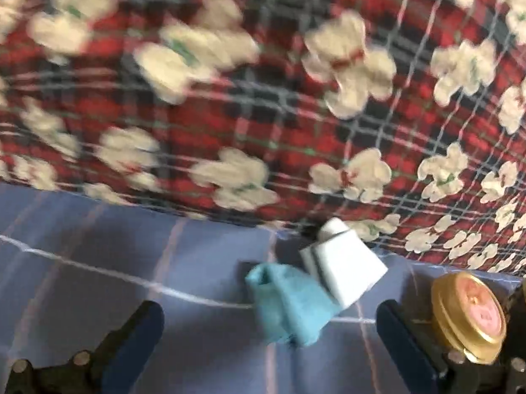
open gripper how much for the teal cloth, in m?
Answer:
~0.073 m.
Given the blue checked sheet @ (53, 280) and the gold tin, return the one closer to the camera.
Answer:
The blue checked sheet.
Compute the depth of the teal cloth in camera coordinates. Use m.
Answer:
~0.179 m.
